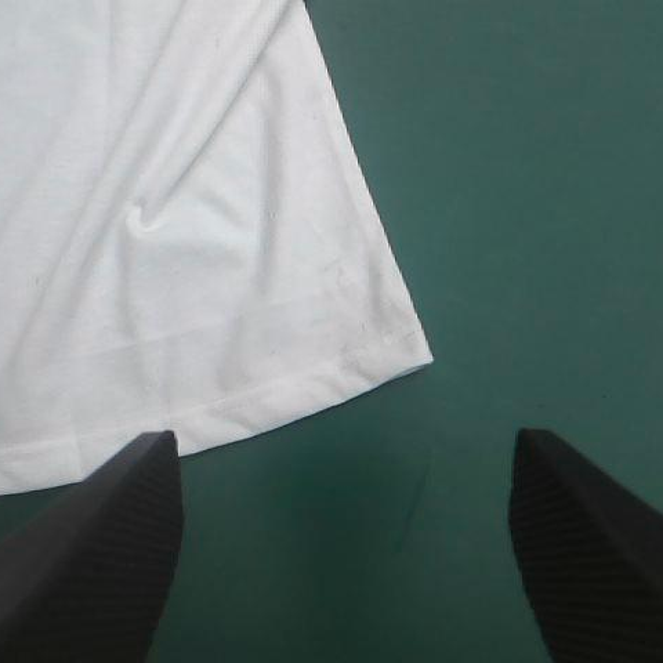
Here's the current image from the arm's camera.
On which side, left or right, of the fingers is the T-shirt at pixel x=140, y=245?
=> Left
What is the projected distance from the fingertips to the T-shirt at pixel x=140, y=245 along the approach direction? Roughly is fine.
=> Around 21 centimetres
